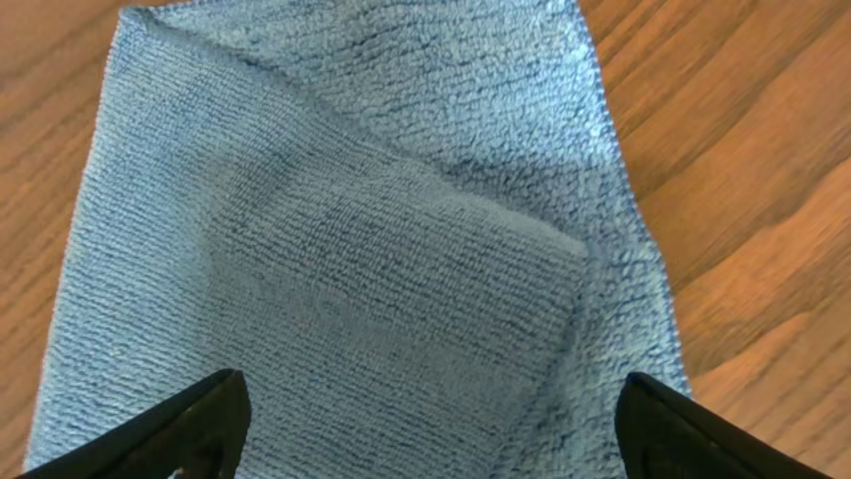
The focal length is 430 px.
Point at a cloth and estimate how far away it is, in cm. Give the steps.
Position in the image: (359, 232)
Opposite edges: (69, 238), (650, 238)
Span in pixels = 650 - 69 = 581 px
Physical span: about 16.3 cm
Depth = focal length * physical span / span in pixels = 430 * 16.3 / 581 = 12.1 cm
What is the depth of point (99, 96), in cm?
13.8
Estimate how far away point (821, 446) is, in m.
0.101
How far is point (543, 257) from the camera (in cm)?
10.9
